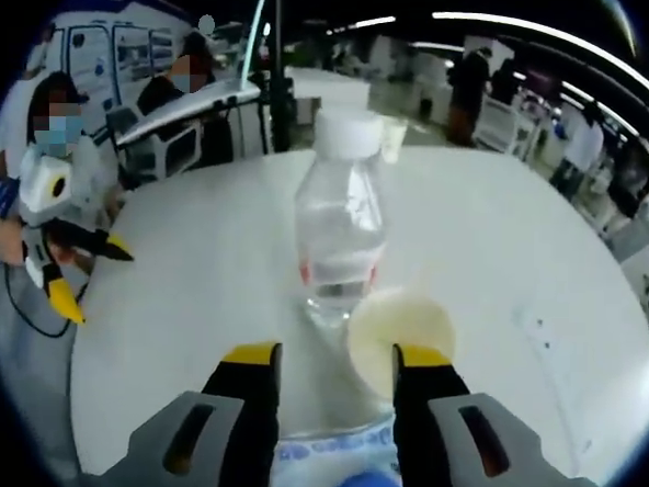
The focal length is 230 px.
<question>How far away does the surface at (431, 363) sit from the point where this was shot, in cm?</question>
<answer>7.9</answer>
<question>How far away from the viewer does the surface at (442, 222) sit, in cm?</question>
<answer>31.2</answer>
<question>Which has the lower depth value, the surface at (294, 432) or the surface at (217, 208)?</question>
<answer>surface at (294, 432)</answer>
<question>Which sits closer to the camera, the surface at (338, 372) or the surface at (509, 174), in this frame?</question>
<answer>surface at (338, 372)</answer>
<question>Give the depth of the surface at (388, 434) relative to the camera. Measure in cm.</question>
<answer>11.5</answer>
<question>Estimate the distance that separates the surface at (442, 222) and the surface at (217, 208). Measure in cm.</question>
<answer>33.7</answer>
